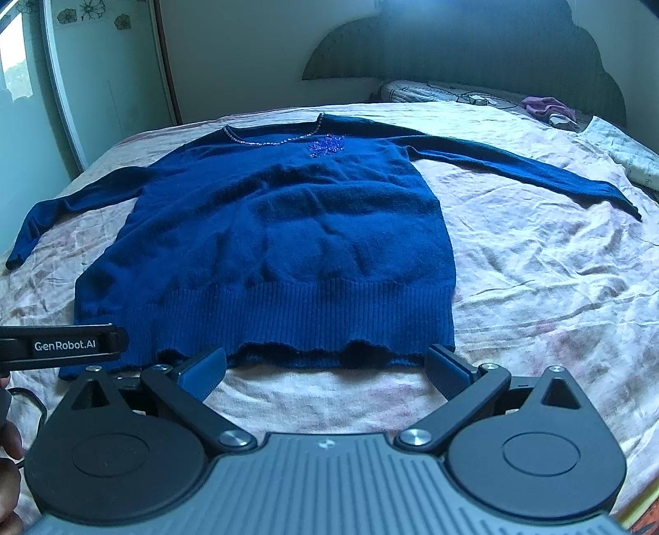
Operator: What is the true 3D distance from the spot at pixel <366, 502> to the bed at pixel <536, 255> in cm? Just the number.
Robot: 29.8
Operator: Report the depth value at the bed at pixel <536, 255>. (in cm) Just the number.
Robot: 25.3
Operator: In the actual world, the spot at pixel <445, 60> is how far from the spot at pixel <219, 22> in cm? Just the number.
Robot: 116.4
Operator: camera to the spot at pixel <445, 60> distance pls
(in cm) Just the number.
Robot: 118.3
